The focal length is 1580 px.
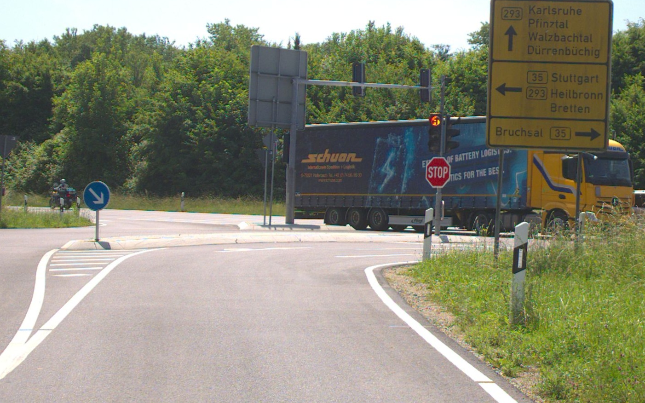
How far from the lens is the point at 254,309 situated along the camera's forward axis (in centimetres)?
1669

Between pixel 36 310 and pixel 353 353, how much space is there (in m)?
4.56

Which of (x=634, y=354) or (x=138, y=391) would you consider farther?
(x=634, y=354)

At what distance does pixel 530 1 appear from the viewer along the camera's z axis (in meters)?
25.9

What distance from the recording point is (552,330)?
1417 cm

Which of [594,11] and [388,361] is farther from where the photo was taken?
[594,11]

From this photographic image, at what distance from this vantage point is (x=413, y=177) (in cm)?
5770

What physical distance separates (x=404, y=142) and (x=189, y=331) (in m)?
44.1

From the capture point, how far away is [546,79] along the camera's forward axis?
2580cm

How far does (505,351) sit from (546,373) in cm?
106

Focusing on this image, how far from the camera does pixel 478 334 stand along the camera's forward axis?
1486cm

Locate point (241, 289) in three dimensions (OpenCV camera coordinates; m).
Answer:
(-0.99, 1.07, 19.41)

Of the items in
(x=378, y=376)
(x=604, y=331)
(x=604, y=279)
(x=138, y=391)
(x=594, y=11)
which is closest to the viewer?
(x=138, y=391)

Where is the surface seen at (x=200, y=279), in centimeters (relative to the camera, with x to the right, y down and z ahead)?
(-163, 105, 2117)

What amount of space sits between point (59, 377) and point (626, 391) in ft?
12.9

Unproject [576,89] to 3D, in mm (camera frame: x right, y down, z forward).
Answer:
(4165, -1823, 25719)

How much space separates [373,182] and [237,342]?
46.2 meters

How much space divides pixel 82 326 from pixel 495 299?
4.71 metres

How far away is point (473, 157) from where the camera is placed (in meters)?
55.1

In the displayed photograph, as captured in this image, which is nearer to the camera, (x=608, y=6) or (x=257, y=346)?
(x=257, y=346)

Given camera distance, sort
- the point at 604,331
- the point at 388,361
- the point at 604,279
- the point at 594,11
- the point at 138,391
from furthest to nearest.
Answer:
the point at 594,11 → the point at 604,279 → the point at 604,331 → the point at 388,361 → the point at 138,391

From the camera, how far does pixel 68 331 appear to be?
1415cm

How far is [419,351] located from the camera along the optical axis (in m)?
13.0
